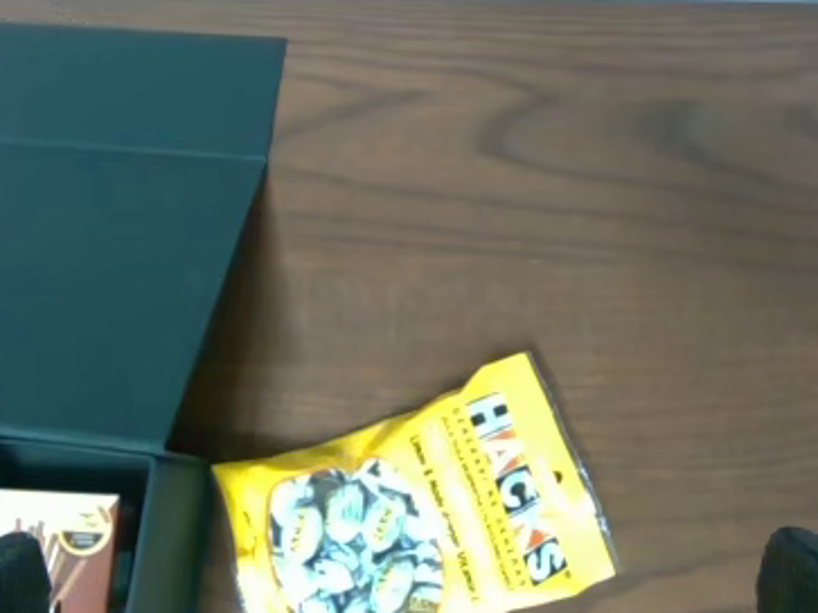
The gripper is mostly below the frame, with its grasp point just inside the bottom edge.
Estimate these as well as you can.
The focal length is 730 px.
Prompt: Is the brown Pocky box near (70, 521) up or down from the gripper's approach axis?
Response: down

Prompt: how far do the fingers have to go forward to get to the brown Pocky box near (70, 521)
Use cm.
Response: 20 cm

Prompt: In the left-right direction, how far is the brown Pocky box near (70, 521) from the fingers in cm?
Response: 15 cm left

